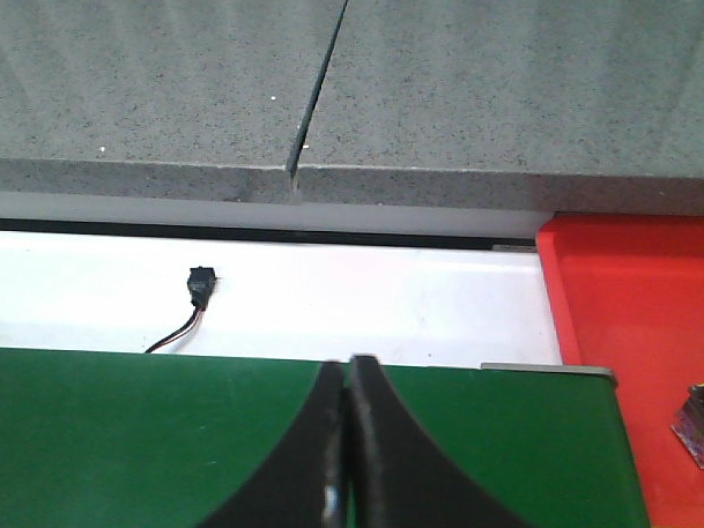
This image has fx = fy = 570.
camera range to the point at (17,68)	60.3 cm
camera depth of the red tray at (636,332)	45.0 cm
depth reading for the belt at (117,436)	33.0 cm
